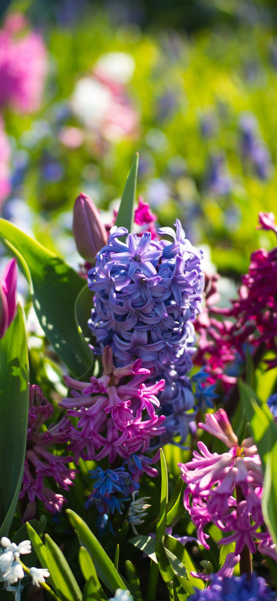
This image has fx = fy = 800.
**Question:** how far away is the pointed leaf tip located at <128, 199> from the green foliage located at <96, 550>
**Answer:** About 23cm.

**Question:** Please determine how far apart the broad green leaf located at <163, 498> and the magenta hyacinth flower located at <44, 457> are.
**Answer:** About 8cm.

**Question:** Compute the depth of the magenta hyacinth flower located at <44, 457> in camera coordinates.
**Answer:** About 49cm.

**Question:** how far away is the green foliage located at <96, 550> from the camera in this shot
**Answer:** About 45cm.

